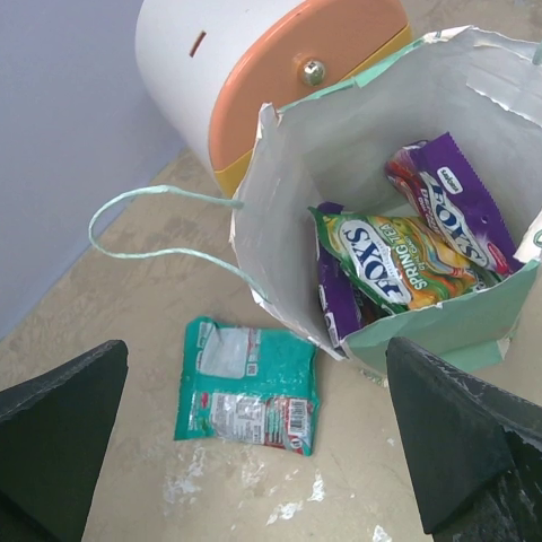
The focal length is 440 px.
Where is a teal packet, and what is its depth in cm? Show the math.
Position in the image: (247, 388)
Opposite edges: (181, 377), (317, 393)
Span in the image = √((317 - 181)² + (393 - 377)²) = 137 px
Real span ≈ 15.1 cm
Distance from the camera = focal length × real span / span in the image = 440 × 15.1 / 137 = 48.5 cm
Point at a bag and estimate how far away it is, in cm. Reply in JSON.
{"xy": [491, 89], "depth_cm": 29.3}
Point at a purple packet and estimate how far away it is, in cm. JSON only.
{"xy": [348, 309], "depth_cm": 35.8}
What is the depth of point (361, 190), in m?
0.437
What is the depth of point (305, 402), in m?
0.441
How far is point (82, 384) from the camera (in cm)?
11.4
